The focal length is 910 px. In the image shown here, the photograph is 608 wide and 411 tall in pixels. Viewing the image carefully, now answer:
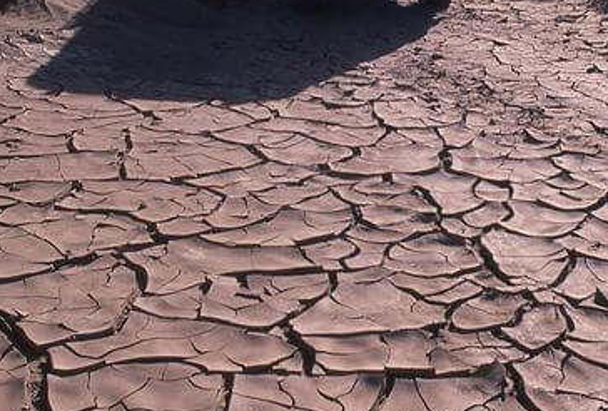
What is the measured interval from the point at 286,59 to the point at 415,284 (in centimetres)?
538

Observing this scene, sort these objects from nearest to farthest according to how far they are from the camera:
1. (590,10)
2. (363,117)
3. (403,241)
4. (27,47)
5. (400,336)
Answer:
(400,336)
(403,241)
(363,117)
(27,47)
(590,10)

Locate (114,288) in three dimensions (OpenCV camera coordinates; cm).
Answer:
(-83, 36, 412)

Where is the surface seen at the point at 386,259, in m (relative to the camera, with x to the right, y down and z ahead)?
(0.39, 0.25, 4.33)

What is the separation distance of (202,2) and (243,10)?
58cm

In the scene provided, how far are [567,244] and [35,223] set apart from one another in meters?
2.70

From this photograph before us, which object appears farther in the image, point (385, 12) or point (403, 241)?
point (385, 12)

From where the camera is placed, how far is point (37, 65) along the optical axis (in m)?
8.15

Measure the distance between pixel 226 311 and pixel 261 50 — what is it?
19.9 feet

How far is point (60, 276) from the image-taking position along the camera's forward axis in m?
4.22

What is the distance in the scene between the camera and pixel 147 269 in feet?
14.1

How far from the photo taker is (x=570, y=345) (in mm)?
3555

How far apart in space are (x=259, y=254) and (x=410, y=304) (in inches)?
34.0

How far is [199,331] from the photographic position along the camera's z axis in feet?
12.3

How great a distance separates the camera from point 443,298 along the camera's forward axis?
395 centimetres

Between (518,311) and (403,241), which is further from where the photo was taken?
(403,241)

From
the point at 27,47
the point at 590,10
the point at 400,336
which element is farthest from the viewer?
the point at 590,10

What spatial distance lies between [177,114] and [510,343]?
3965mm

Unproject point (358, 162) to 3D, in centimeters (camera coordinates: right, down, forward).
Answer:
(34, -27, 570)

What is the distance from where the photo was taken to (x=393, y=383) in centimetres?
335

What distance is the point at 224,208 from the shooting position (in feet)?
16.4

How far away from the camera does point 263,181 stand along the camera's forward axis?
17.8 feet

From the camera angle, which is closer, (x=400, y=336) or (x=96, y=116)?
(x=400, y=336)
